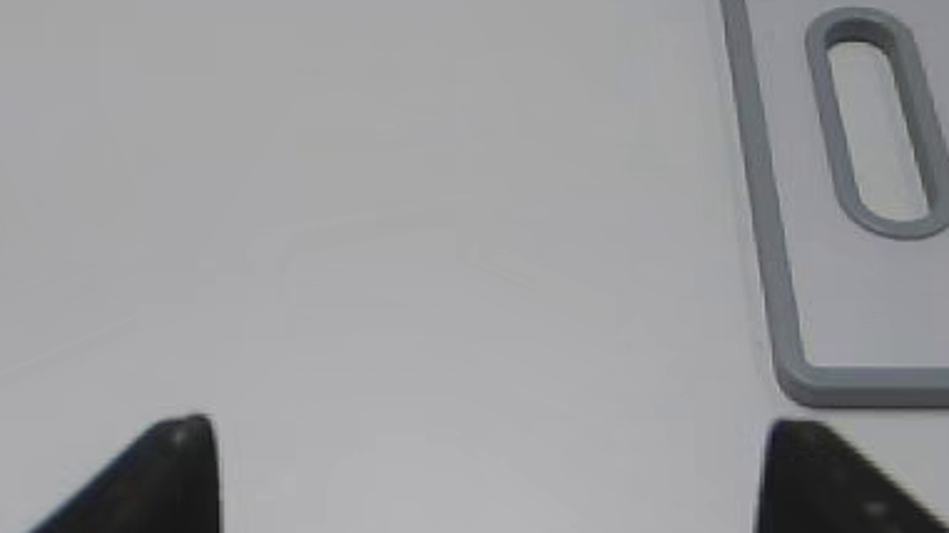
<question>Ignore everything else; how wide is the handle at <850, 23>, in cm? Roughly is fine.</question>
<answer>~4 centimetres</answer>
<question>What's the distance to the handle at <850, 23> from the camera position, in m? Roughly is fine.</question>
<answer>~0.47 metres</answer>
